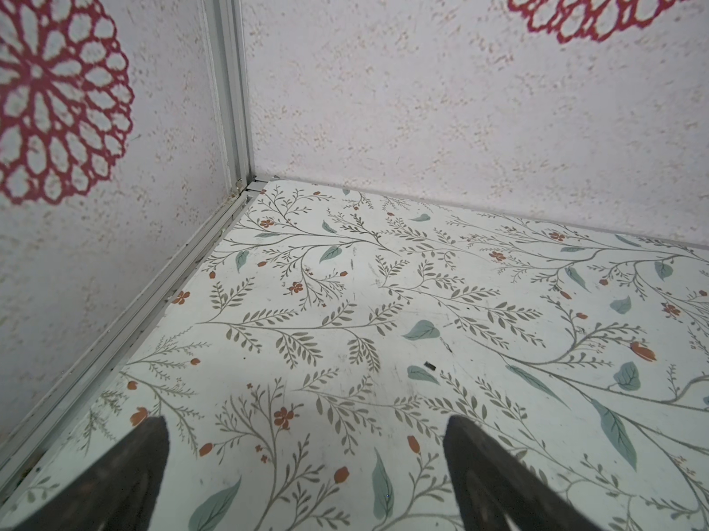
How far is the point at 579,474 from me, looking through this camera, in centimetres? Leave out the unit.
20.5

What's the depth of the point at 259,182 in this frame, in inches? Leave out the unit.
18.1

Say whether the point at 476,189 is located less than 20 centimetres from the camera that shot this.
Nope

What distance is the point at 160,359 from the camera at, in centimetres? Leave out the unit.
20.7

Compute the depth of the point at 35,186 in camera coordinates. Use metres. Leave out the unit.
0.181

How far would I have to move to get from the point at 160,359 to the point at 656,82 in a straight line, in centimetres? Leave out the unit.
53.5

